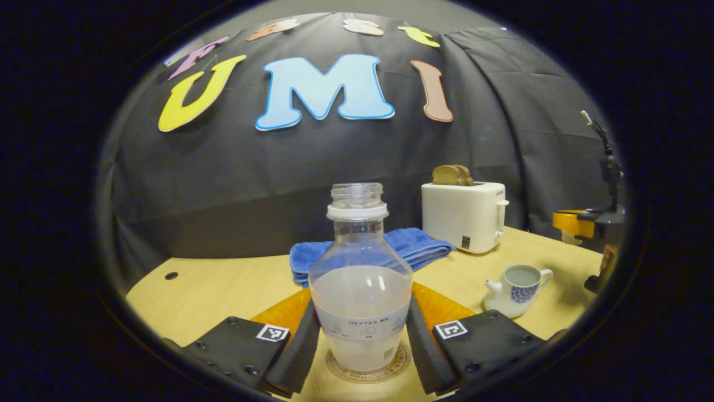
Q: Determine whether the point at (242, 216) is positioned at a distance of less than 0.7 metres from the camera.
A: yes
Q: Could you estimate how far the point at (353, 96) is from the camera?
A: The depth is 39.4 centimetres.
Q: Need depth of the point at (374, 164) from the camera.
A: 42.9 centimetres, roughly.
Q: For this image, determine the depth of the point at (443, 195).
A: Close to 37.9 centimetres.
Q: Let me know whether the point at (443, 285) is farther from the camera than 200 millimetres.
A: yes
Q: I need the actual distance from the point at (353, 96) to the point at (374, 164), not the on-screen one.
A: Somewhere around 22.6 centimetres.
